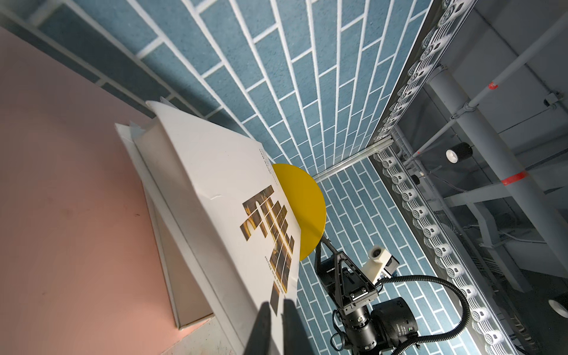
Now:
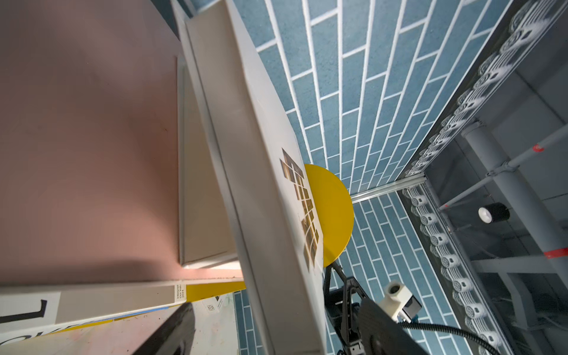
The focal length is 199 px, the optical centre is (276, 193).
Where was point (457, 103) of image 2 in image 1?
[409, 75]
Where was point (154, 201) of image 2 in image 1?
[144, 290]
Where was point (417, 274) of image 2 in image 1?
[393, 229]
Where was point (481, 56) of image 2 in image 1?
[422, 33]
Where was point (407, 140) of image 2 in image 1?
[369, 114]
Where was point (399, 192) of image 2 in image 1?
[371, 157]
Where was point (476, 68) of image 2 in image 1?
[419, 43]
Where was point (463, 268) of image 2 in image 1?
[431, 216]
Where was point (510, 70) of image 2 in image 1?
[450, 39]
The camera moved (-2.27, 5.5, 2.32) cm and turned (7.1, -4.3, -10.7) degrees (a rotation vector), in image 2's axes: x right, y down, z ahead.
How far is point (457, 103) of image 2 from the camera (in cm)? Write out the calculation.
In image 1: (409, 75)
Lens distortion: small, but non-square pixels can throw off triangulation
Depth by eye: about 47.5 cm
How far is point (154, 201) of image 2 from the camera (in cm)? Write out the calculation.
In image 1: (144, 290)
Lens distortion: small, but non-square pixels can throw off triangulation
Depth by eye: about 10.7 cm
